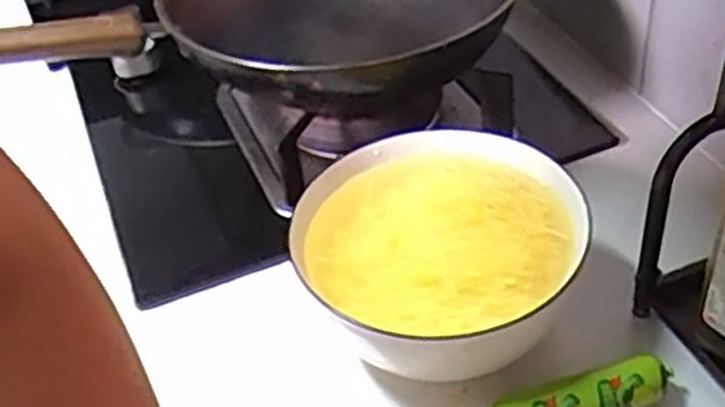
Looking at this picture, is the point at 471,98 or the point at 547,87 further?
the point at 547,87

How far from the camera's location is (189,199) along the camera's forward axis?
202.4 centimetres

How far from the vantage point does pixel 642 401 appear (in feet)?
1.683

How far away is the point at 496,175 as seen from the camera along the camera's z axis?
61.1cm

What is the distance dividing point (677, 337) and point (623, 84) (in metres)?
0.310

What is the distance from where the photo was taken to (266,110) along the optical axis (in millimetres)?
785

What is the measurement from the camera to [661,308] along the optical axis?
0.575 metres

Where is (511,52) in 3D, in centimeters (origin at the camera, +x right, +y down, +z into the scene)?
(16.1, -16.2, 88.5)

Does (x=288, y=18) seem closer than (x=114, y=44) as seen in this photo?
No

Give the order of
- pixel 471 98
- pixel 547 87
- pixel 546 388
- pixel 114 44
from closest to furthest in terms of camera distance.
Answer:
1. pixel 546 388
2. pixel 114 44
3. pixel 471 98
4. pixel 547 87

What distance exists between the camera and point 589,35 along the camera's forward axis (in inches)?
34.08

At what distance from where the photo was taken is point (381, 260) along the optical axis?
1.871 ft

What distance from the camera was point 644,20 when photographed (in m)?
0.770

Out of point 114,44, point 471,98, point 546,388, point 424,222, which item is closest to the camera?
point 546,388

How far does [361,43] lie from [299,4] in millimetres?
67

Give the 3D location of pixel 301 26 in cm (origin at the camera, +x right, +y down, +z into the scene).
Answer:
(-5.5, -16.5, 78.8)

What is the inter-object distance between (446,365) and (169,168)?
1.588 metres

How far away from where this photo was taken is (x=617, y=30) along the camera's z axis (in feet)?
2.677

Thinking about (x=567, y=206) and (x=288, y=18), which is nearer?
(x=567, y=206)

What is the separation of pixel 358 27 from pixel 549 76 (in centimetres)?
21.3

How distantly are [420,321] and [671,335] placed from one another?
19.6cm

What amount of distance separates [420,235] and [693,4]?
1.094ft

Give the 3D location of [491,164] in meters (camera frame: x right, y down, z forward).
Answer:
(0.098, -0.029, 0.617)
